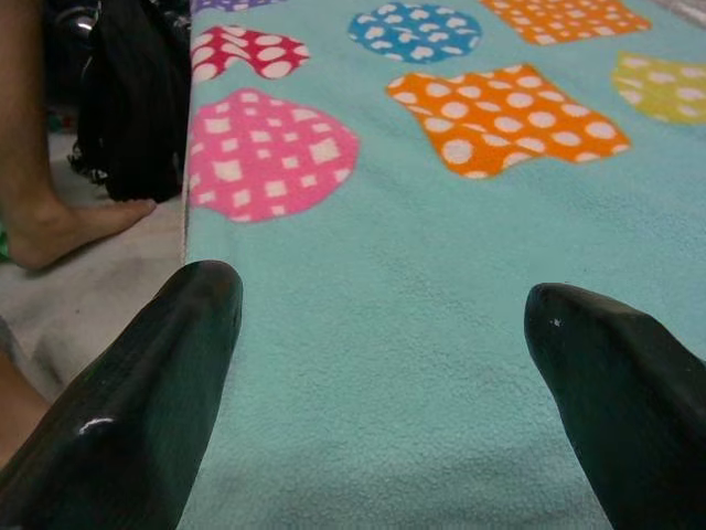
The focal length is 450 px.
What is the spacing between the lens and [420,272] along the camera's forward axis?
227 mm

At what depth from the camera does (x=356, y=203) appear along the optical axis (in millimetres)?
265

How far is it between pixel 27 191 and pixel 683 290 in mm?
876

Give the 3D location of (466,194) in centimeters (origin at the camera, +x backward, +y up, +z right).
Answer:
(-26.8, 4.0, 6.4)

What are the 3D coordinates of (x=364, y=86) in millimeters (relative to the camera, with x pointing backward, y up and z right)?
(-361, 141, 5)

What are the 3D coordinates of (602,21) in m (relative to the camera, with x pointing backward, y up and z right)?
(-0.451, 0.242, 0.245)

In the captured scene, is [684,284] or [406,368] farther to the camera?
[684,284]

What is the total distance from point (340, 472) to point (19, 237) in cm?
82.5

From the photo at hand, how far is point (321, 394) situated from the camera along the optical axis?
0.18 meters

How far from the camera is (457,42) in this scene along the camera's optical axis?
0.42 metres

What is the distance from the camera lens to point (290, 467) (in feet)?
0.55

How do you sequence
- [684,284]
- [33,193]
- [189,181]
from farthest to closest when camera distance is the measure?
[33,193], [189,181], [684,284]

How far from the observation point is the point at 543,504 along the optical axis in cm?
17.2

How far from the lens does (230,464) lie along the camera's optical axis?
0.17 meters

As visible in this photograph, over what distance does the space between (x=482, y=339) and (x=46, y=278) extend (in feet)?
2.86

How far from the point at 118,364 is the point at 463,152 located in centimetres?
26.9

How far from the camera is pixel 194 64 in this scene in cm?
39.1

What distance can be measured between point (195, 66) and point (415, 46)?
0.20 m

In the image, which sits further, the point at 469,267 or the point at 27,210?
the point at 27,210

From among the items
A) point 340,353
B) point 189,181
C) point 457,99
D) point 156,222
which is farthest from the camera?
point 156,222

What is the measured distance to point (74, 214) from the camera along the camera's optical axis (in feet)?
2.62

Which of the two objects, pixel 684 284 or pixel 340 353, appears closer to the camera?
pixel 340 353

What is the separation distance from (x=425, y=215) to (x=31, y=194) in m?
0.76
